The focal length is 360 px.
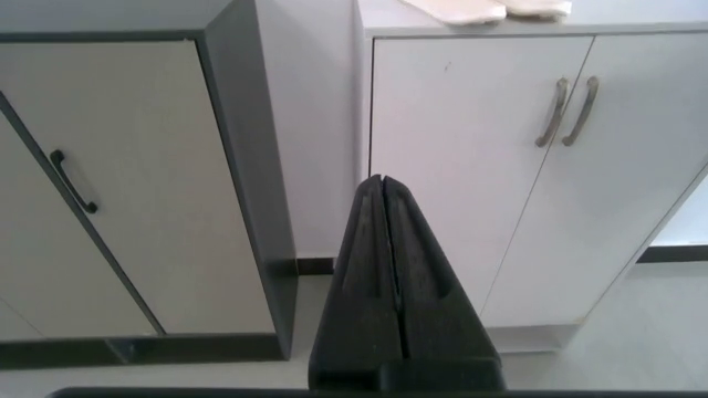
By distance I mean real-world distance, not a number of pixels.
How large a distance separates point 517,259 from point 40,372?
1119 millimetres

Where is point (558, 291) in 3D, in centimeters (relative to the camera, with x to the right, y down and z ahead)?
(42.6, 18.1, 74.3)

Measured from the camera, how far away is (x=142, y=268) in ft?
2.122

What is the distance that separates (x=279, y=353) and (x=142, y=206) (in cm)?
51.5

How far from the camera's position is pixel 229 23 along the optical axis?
49.9 cm

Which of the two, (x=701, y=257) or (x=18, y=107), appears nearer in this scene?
(x=18, y=107)

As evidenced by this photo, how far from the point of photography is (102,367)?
87.8 centimetres

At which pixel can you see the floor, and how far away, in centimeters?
[653, 332], 94.8 centimeters

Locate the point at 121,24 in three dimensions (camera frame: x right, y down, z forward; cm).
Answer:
(-27.4, -21.2, 42.7)

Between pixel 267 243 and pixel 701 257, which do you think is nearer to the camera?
pixel 267 243

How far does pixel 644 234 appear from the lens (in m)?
0.640

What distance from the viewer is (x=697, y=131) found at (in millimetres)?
496

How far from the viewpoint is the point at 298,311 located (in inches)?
39.17

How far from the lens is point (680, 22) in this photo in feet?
1.344

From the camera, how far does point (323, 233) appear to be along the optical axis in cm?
98.2

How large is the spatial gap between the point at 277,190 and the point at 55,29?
0.452m

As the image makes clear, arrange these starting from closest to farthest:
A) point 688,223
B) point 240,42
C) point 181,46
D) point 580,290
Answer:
point 181,46, point 240,42, point 580,290, point 688,223

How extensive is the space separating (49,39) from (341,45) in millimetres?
435
